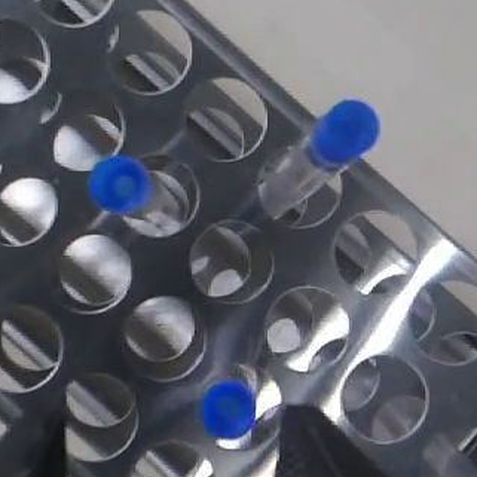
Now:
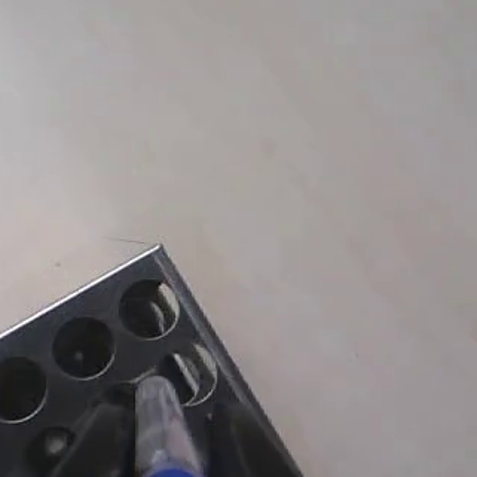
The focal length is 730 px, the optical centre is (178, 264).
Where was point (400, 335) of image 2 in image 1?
out of view
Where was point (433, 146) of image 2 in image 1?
out of view
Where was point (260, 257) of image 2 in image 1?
out of view
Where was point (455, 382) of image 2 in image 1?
out of view
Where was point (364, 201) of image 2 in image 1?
out of view
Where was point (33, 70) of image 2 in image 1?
out of view
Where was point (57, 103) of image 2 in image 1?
out of view
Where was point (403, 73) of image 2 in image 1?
out of view
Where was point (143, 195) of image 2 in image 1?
out of view
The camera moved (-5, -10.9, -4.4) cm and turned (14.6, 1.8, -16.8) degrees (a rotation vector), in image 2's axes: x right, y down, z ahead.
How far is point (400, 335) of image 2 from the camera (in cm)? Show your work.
Same point in image 1: out of view, so can't triangulate
Depth ≈ 35.7 cm
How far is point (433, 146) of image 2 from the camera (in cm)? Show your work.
Same point in image 1: out of view, so can't triangulate
Depth ≈ 38.6 cm
